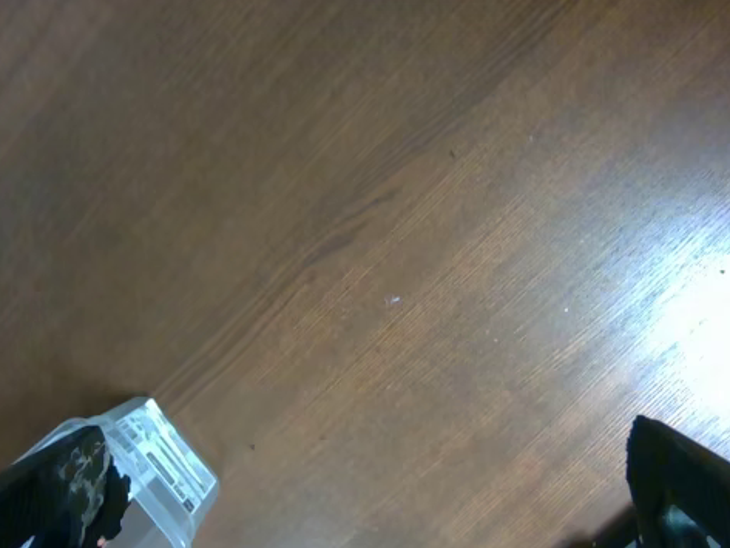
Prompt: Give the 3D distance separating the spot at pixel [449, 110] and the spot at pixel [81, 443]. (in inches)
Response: I'd say 14.4in.

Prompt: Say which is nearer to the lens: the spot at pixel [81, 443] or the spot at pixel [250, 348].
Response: The spot at pixel [81, 443] is nearer.

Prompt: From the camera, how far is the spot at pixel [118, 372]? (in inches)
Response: It's roughly 17.1in from the lens.

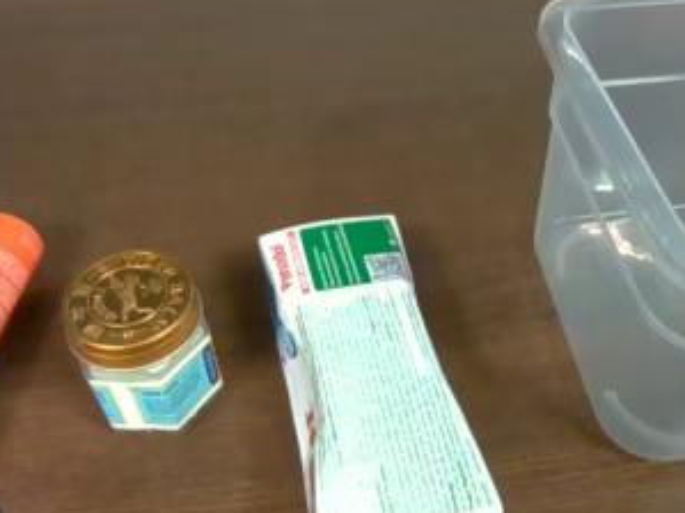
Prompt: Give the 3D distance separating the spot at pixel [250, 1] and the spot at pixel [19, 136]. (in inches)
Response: I'd say 6.4in.

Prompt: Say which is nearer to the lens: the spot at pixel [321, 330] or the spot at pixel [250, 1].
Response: The spot at pixel [321, 330] is nearer.

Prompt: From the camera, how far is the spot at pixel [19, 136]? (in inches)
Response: It's roughly 14.5in from the lens.

